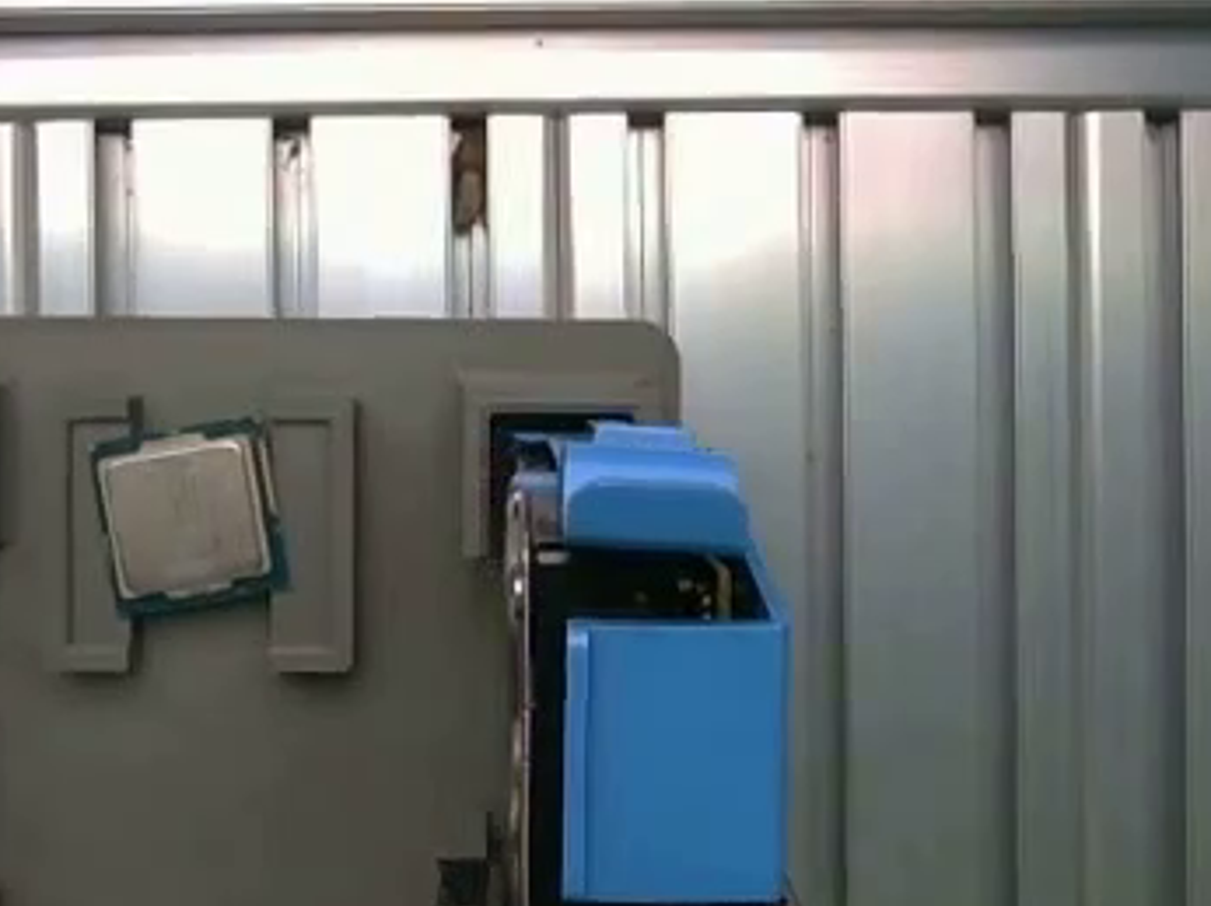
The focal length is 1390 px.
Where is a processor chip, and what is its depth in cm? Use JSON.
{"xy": [187, 505], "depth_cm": 29.1}
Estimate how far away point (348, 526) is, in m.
0.297
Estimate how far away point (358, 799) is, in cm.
30.5
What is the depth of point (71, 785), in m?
0.302
